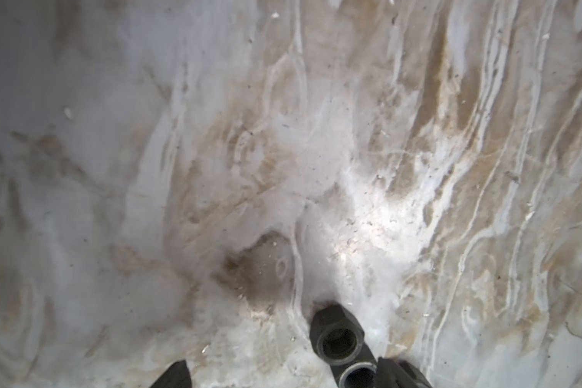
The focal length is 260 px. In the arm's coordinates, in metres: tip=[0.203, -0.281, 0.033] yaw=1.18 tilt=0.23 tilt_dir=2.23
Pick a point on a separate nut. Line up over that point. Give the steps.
Separate nut: pixel (354, 375)
Spot straight below the gripper: (275, 332)
Gap right in the image ≈ 0.035 m
Gap up in the image ≈ -0.017 m
Image right, in the arm's axes = (cos(yaw), sin(yaw)) = (cos(1.18), sin(1.18)) = (0.381, 0.925)
Image up, in the arm's axes = (-sin(yaw), cos(yaw)) = (-0.925, 0.381)
Move = gap right · image right + gap up · image up = 0.035 · (0.381, 0.925) + (-0.017) · (-0.925, 0.381) = (0.029, 0.026) m
Target = tip + move = (0.203, -0.281) + (0.029, 0.026) = (0.232, -0.255) m
Distance to move = √(0.029² + 0.026²) = 0.039 m
Lined up to begin with (within 0.02 m)? 0.039 ≥ 0.02, so no
